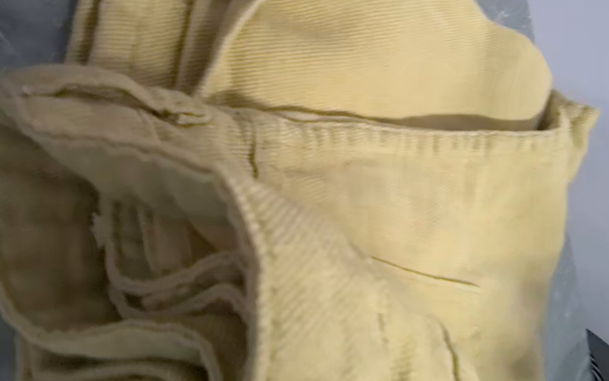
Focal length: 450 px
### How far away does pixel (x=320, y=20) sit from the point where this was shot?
Around 0.163 metres

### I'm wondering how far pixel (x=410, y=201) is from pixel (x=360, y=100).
Around 0.043 metres

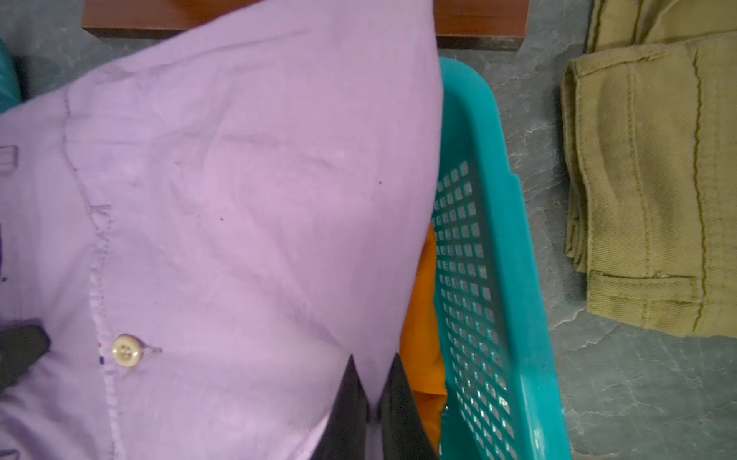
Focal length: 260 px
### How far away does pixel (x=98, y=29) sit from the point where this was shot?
Around 0.293 metres

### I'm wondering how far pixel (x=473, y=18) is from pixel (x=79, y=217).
Around 0.286 metres

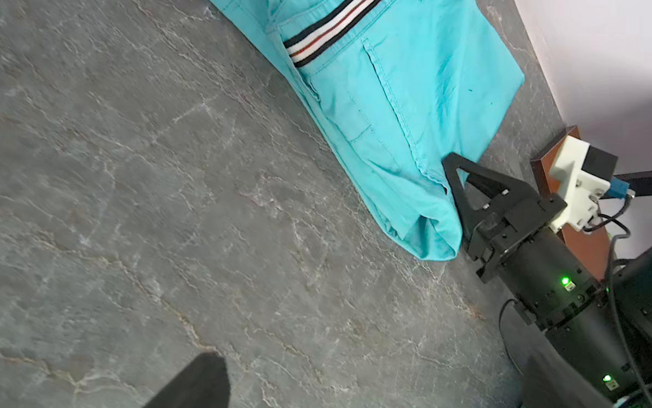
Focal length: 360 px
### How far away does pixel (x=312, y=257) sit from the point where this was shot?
Around 0.281 metres

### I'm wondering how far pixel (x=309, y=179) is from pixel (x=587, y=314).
Around 0.213 metres

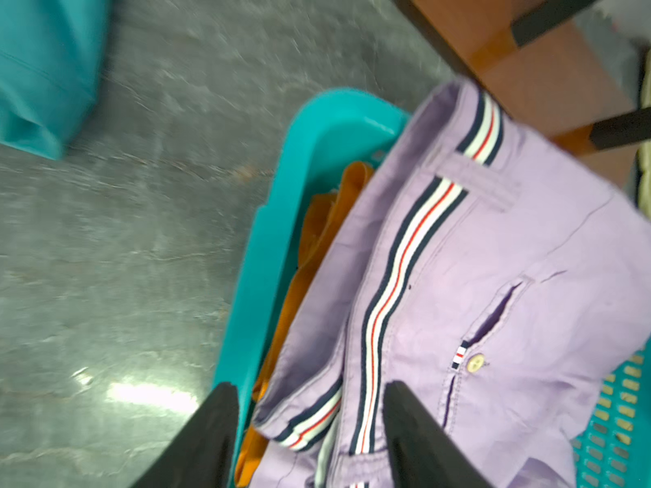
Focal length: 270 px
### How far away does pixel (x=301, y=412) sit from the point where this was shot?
Around 0.117 metres

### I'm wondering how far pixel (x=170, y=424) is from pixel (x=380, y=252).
Around 0.199 metres

